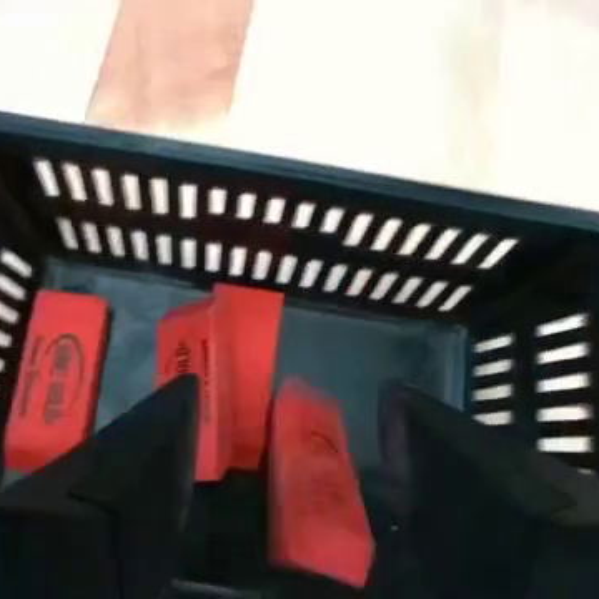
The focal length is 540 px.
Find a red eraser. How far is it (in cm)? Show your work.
Pixel: (55, 398)
Edge pixels: (19, 375), (97, 392)
Size in pixels = sqrt((97 - 19)^2 + (392 - 375)^2) = 80 px
True size ≈ 2.2 cm
Distance from the camera = focal length * true size / size in pixels = 540 * 2.2 / 80 = 14.8 cm
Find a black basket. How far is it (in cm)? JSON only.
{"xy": [458, 290], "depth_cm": 14.9}
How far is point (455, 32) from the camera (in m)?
0.206
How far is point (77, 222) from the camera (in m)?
0.145
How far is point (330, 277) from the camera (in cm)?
15.5
